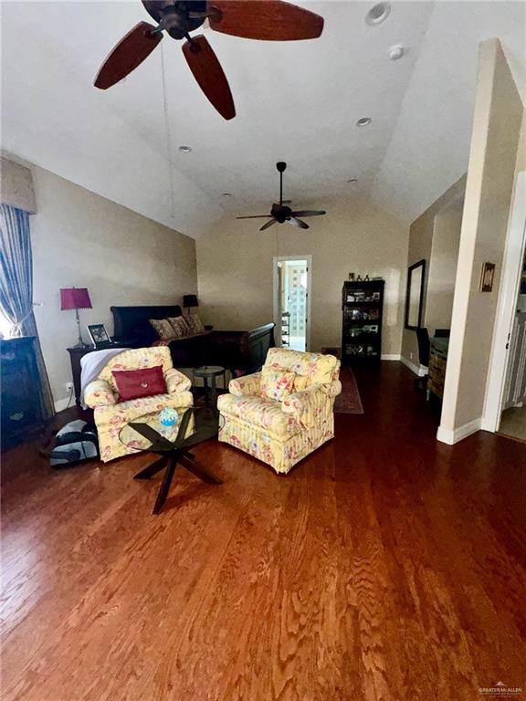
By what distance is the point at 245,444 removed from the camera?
259 centimetres

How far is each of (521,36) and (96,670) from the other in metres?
4.46

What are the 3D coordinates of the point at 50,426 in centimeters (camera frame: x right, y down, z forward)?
(-236, 85, 326)

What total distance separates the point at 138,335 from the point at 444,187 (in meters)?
5.20

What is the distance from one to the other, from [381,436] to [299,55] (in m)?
3.63

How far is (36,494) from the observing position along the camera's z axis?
2139 millimetres

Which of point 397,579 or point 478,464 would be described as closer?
point 397,579

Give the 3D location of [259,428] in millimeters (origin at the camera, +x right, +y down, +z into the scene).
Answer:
(-26, 644, 2414)

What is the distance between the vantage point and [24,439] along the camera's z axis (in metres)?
2.97

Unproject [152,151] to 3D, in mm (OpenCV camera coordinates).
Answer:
(-1525, -2765, 4055)

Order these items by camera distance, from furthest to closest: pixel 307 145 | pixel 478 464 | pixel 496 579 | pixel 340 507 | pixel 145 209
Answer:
pixel 145 209 > pixel 307 145 > pixel 478 464 > pixel 340 507 > pixel 496 579

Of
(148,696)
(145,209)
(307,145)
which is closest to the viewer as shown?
(148,696)

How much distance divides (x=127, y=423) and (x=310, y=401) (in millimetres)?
1493

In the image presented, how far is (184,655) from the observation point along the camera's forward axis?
3.81ft

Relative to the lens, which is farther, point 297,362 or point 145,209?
point 145,209

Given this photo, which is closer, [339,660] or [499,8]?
[339,660]

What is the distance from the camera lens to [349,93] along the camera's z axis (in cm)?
303

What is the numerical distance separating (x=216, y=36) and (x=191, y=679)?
13.3 feet

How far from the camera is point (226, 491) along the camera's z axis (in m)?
2.14

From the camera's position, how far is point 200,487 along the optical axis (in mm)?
2186

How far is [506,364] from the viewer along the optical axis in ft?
9.66

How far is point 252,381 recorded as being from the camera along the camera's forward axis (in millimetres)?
2867

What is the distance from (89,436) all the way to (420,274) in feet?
18.4
